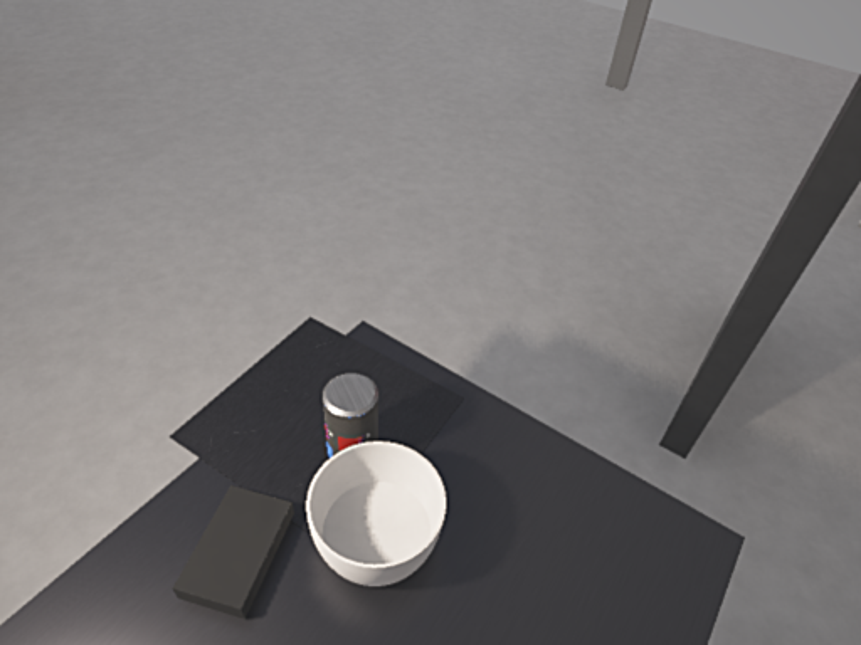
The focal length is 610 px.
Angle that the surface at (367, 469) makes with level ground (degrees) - 79°
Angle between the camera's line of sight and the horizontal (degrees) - 44°
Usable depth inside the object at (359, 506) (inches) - 2.8 inches
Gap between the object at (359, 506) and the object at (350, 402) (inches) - 0.4 inches
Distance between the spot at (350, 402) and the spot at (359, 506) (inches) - 5.4 inches
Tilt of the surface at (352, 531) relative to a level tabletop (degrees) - 0°
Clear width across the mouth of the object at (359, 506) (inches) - 5.8 inches
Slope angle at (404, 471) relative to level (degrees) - 81°
